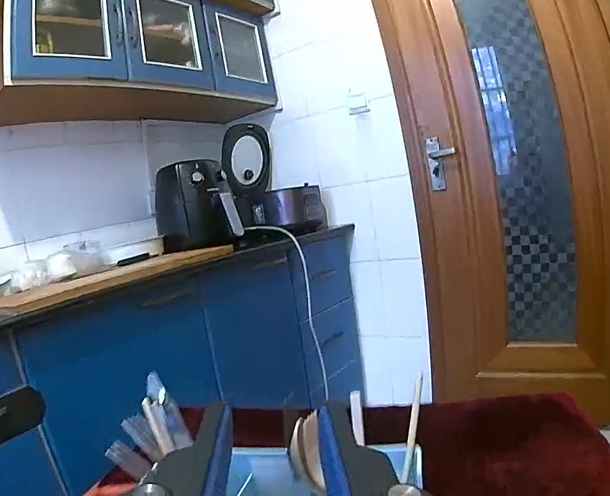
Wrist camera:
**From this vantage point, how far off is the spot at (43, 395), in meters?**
0.641 meters

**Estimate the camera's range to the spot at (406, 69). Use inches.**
55.0 inches

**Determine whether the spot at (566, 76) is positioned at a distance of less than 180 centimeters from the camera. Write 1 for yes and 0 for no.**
1

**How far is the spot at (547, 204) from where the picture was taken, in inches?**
48.6 inches

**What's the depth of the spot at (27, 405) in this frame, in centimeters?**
15.0 centimeters

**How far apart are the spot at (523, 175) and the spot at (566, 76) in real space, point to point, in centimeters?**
37.3 centimeters

